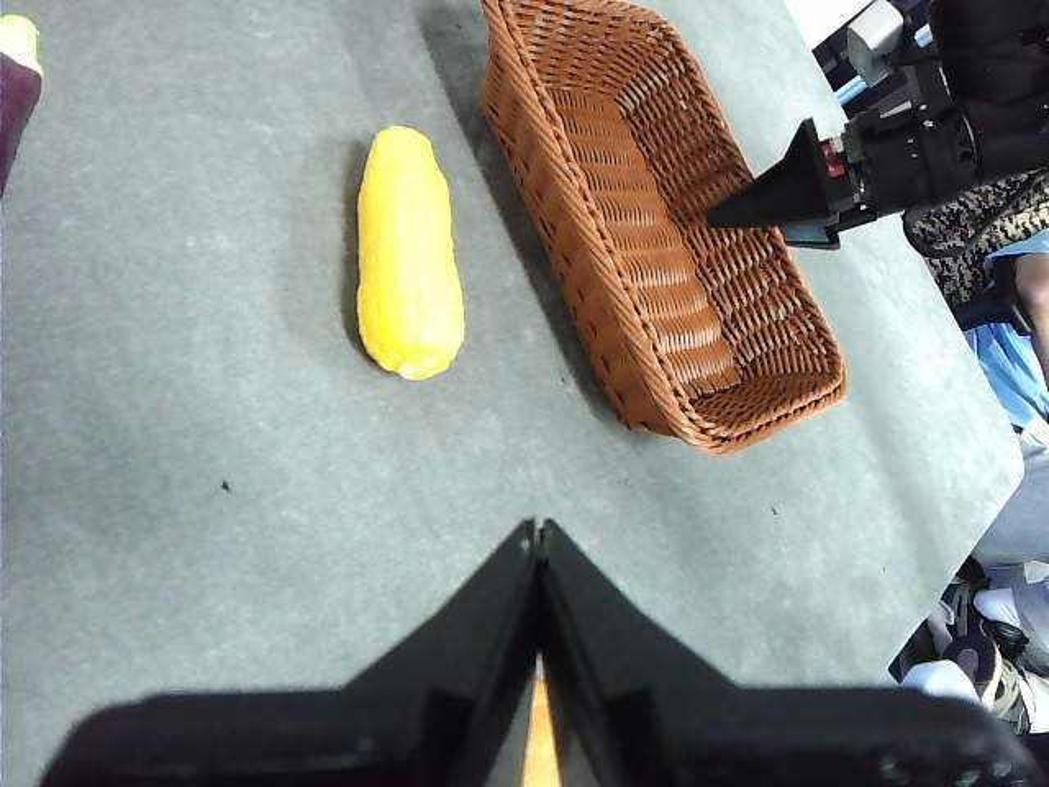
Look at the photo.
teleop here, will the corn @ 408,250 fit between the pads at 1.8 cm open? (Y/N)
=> N
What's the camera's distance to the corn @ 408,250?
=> It's about 32.7 cm away.
